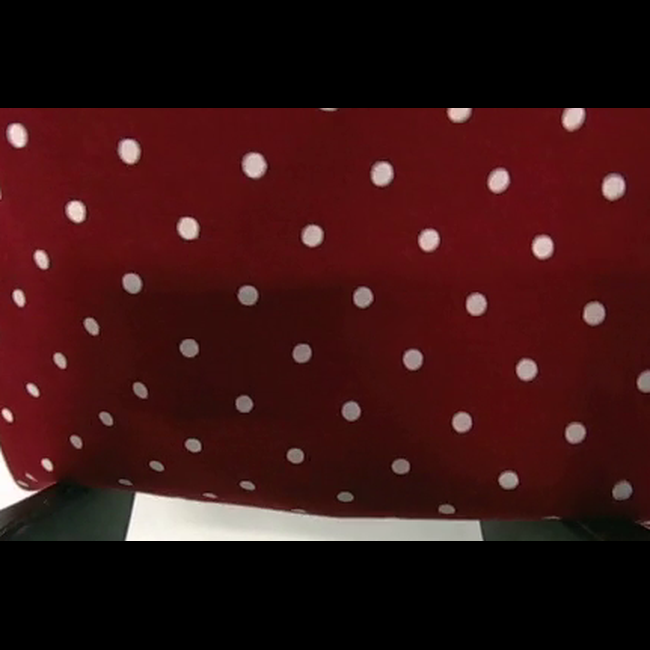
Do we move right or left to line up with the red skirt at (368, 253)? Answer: For the red skirt at (368, 253), it's right.
